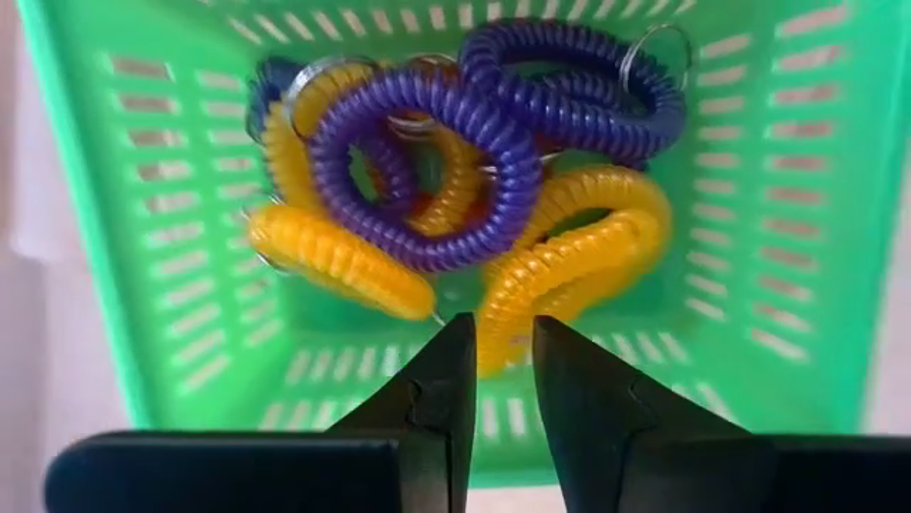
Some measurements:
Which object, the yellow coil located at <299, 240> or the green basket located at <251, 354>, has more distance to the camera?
green basket
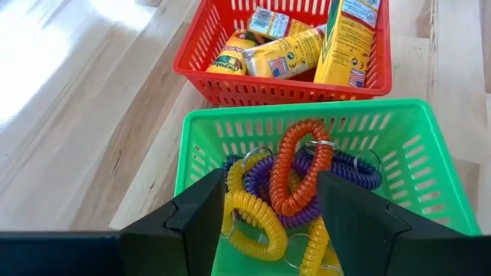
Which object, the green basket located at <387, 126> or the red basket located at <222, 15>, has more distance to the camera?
red basket
